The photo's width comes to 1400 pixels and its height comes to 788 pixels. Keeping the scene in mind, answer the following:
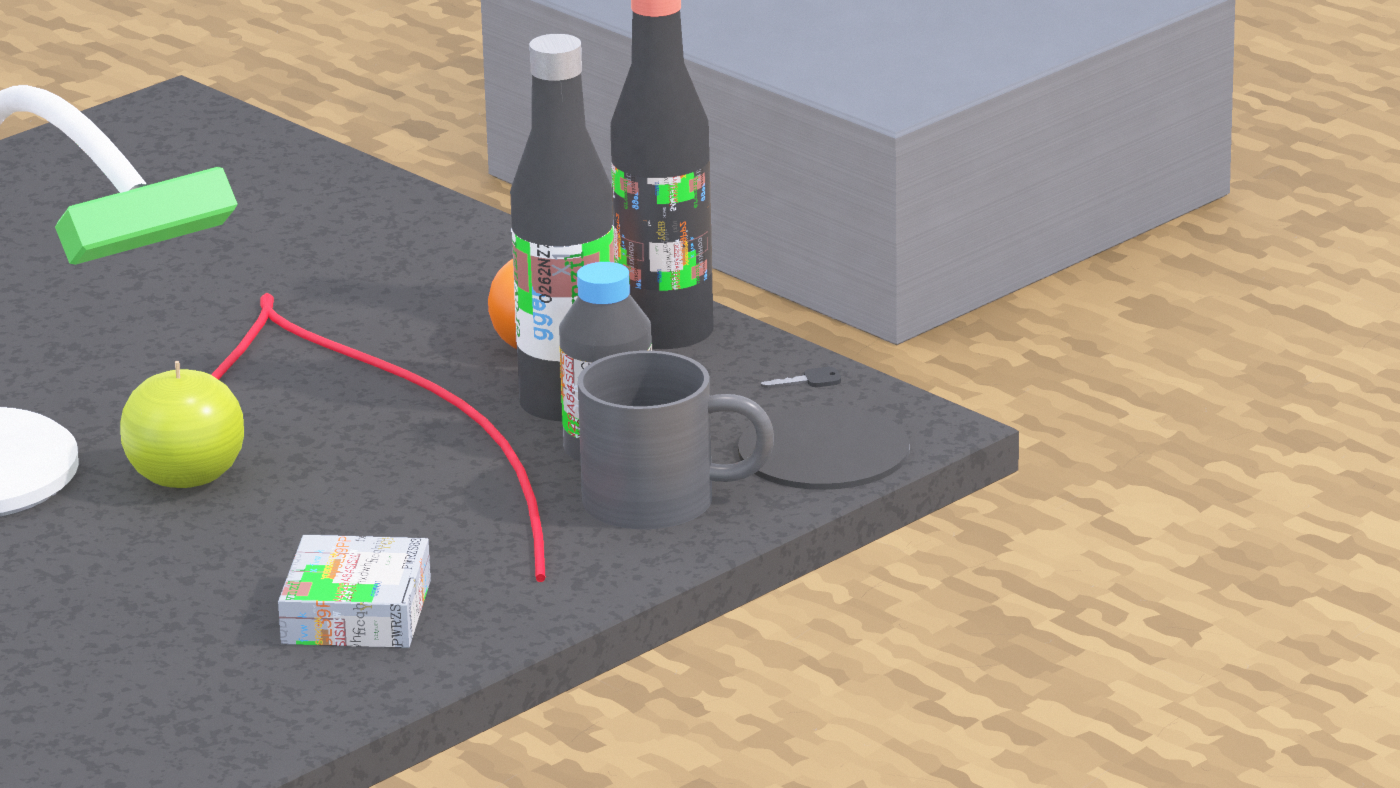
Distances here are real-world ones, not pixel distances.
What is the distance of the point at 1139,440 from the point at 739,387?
1.356 metres

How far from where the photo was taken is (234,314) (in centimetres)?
303.2

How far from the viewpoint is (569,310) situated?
111.03 inches

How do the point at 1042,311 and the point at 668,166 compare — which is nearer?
the point at 668,166

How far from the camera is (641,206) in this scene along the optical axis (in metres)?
2.933

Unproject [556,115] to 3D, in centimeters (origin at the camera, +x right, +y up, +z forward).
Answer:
(-8.4, 16.2, 281.5)

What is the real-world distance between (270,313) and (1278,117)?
203.9cm

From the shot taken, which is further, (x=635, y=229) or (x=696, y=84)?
(x=696, y=84)

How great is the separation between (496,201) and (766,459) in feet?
6.477

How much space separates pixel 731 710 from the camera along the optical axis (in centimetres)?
382.5

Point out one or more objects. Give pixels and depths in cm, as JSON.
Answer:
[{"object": "bottle", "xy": [663, 182], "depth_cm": 292.3}, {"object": "key", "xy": [810, 378], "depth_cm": 292.5}]

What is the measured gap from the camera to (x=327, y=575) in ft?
8.737

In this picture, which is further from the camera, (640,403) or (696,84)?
(696,84)

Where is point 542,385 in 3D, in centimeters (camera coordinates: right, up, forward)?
(-9.4, 0.5, 288.1)

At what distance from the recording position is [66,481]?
2.818 meters

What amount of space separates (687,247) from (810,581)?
1.098 meters

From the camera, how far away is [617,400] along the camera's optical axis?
2802 millimetres

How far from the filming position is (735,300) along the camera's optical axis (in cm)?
450.4
